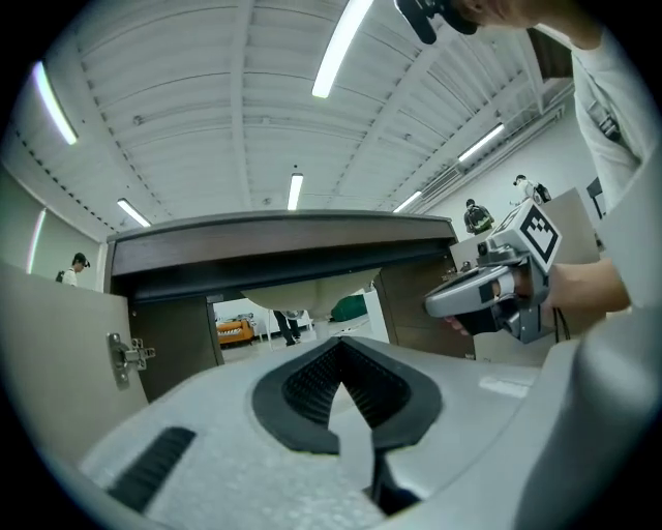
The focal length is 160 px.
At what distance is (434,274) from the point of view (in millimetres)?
467

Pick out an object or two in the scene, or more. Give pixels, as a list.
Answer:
- ribbed white ceiling [207, 124]

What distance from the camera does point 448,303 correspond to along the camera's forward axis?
0.15 m

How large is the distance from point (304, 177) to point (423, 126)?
2393 mm

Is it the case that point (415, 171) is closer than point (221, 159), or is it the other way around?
point (221, 159)

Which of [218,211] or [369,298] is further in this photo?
[218,211]

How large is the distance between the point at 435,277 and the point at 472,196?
15.053 ft

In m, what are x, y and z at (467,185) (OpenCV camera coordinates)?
(3.552, -2.011, 3.184)

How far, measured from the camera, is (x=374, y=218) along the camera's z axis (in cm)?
28.9

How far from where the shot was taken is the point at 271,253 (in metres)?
0.20

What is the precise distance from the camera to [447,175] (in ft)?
10.33

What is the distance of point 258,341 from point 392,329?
3.43m

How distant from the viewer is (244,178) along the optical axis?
7.229 ft

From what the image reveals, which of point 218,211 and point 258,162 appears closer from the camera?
point 258,162

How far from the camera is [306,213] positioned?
23.5 centimetres

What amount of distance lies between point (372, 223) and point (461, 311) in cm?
20.3

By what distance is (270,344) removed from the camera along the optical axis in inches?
102.25

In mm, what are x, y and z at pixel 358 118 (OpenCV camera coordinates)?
(362, -2103, 1818)
